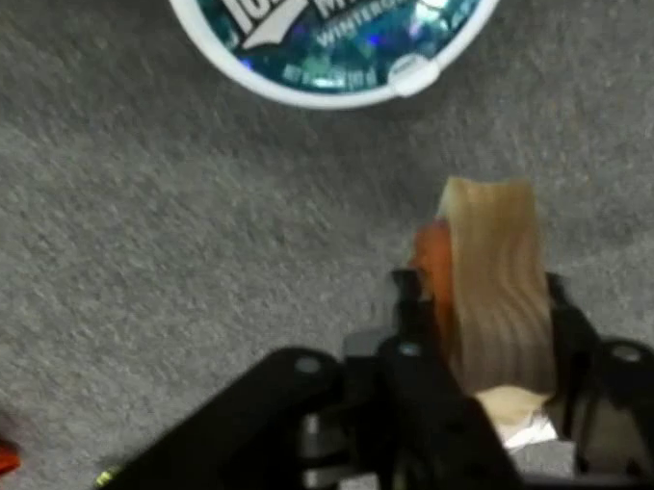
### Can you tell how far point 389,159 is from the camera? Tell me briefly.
Point 389,159 has a depth from the camera of 21.0 cm.

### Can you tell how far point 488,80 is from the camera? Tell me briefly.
Point 488,80 has a depth from the camera of 19.7 cm.

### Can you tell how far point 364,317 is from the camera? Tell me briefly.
Point 364,317 has a depth from the camera of 25.2 cm.

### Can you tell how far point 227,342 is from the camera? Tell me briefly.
Point 227,342 has a depth from the camera of 25.0 cm.

